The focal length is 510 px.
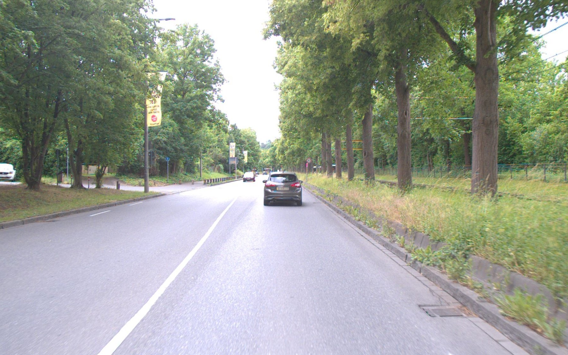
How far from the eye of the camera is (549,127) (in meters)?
37.9

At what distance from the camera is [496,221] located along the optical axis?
25.9 ft

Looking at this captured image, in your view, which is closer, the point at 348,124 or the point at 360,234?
the point at 360,234

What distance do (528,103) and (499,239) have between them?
40.3m

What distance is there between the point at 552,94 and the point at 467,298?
40.8m

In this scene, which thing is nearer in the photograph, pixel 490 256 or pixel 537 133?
pixel 490 256

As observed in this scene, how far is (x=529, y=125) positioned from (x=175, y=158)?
1450 inches

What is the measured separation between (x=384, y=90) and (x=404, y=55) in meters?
3.74

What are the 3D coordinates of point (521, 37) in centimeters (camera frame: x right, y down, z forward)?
(442, -248, 946)

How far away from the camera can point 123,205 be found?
25.4 metres

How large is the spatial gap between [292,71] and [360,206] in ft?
30.1

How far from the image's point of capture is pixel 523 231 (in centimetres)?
692

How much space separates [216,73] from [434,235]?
54.3 metres

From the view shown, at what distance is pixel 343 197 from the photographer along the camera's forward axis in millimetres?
22957

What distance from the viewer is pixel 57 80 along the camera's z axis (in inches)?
914

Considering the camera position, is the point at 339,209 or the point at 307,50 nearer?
the point at 307,50

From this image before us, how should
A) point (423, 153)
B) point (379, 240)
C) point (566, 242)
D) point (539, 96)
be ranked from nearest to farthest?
point (566, 242) → point (379, 240) → point (539, 96) → point (423, 153)

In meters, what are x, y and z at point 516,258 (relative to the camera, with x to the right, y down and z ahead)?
(2.80, 0.93, 6.15)

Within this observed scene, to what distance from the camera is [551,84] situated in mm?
41070

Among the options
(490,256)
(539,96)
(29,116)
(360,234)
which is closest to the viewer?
(490,256)

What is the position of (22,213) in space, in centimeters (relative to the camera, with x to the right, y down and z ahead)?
(-885, 116, 1755)

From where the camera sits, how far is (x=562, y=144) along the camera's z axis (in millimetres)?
35808

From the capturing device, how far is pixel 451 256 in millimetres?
7378
